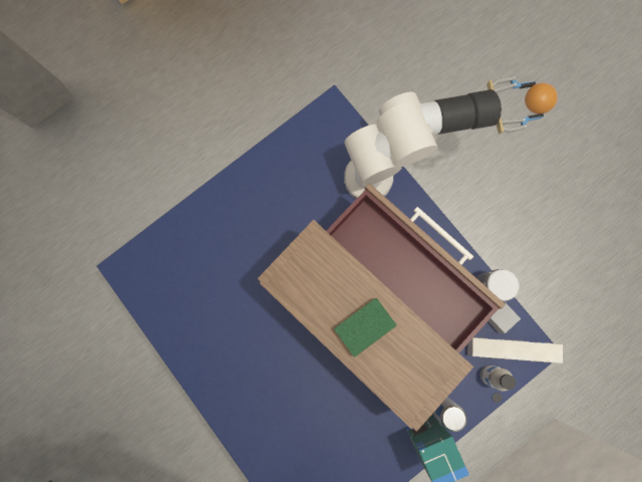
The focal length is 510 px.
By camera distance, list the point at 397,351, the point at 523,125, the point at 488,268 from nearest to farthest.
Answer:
the point at 397,351
the point at 523,125
the point at 488,268

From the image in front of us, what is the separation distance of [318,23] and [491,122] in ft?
3.716

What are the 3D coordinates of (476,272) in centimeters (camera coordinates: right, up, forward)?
(37.1, -7.5, 121.8)

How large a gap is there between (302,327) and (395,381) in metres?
0.336

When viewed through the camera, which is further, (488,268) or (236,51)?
(236,51)

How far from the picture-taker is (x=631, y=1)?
196.4 centimetres

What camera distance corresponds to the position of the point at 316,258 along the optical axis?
977 mm

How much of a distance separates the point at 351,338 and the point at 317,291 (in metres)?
0.110

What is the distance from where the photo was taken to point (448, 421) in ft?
3.424

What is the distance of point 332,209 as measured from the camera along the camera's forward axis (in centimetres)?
125.5

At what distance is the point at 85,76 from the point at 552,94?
171.9 cm

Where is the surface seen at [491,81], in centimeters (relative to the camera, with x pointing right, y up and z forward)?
(37.7, 35.3, 113.6)

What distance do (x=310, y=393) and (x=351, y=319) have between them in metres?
0.346

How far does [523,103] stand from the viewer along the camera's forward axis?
1922mm

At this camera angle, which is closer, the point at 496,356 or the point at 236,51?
the point at 496,356

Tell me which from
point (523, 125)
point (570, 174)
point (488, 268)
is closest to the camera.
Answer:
point (523, 125)

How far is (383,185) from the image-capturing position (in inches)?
48.14

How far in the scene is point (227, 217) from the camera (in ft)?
4.145

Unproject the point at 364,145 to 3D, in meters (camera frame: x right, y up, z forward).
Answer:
(0.088, 0.193, 1.032)

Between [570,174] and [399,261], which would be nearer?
[399,261]

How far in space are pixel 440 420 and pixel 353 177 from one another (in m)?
0.575

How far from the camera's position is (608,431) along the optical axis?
5.710 ft

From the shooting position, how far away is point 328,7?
2.013 m
